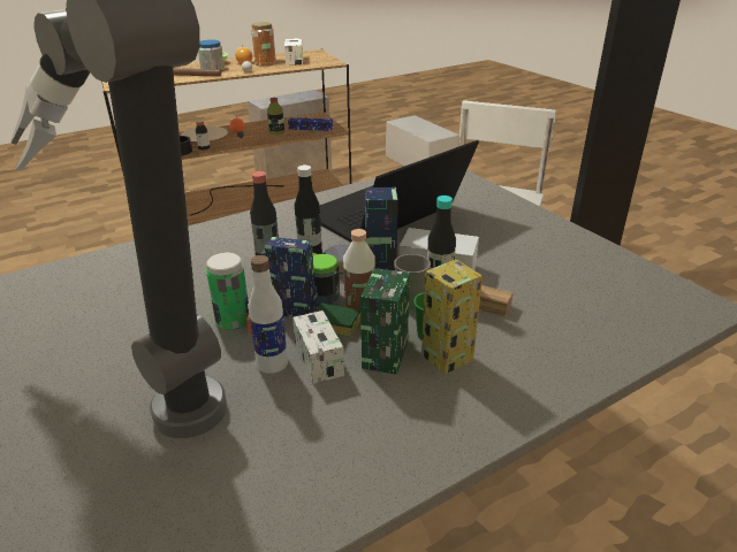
### Need depth of the bottle at pixel (x=266, y=320) from the camera. Use m.
1.067 m

### Is the jar at pixel (x=228, y=290) more than 0.9 m from where the picture was taken? Answer yes or no.
Yes

### Determine whether point (x=39, y=140) or point (x=288, y=298) is closer to the camera.
Point (x=39, y=140)

### Distance from the bottle at pixel (x=266, y=320) to point (x=288, y=298) (m)?
0.192 m

### Tell me the distance between the camera and the sponge at pixel (x=341, y=317). Use m.
1.229 m

### how much further back is point (x=675, y=514) compared to point (x=60, y=361)
Use m.
0.729 m

### From where the camera stands, is point (x=309, y=274) or point (x=191, y=454) closer?
Point (x=191, y=454)

### Find the distance between point (x=449, y=475) and the camera. Use m.
0.930 m

